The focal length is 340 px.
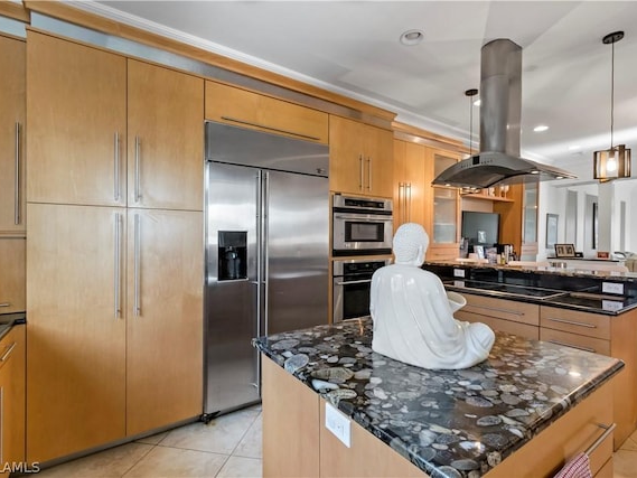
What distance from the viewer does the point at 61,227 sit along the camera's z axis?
6.15 feet

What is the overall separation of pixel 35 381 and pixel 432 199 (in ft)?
13.0

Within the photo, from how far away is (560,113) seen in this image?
385 centimetres

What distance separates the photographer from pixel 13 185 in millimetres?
1860

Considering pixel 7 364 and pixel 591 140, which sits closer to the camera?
pixel 7 364

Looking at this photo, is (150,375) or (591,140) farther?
(591,140)

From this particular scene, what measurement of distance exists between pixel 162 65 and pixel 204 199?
89cm

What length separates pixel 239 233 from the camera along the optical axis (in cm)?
246

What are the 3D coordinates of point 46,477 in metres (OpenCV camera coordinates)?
(-1.49, 1.30, 1.84)

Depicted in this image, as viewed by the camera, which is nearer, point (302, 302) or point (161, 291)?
point (161, 291)

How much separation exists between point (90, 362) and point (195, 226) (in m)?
0.99

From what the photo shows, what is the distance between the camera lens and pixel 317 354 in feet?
4.18

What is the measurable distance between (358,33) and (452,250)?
10.2 ft

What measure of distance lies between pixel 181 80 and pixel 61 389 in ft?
6.58

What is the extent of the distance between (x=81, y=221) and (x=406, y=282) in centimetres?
186

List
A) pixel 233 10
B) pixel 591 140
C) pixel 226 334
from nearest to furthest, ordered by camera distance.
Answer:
pixel 233 10 < pixel 226 334 < pixel 591 140

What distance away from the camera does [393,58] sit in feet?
8.53

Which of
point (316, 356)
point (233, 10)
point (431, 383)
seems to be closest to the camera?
point (431, 383)

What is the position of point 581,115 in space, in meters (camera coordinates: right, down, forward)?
(3.08, -1.44, 3.93)

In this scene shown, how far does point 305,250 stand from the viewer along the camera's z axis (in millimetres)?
2770

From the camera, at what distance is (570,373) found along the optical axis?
1.12 metres

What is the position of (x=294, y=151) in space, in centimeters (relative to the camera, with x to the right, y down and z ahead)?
(-19, -70, 270)

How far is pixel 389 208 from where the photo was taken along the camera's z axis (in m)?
3.44
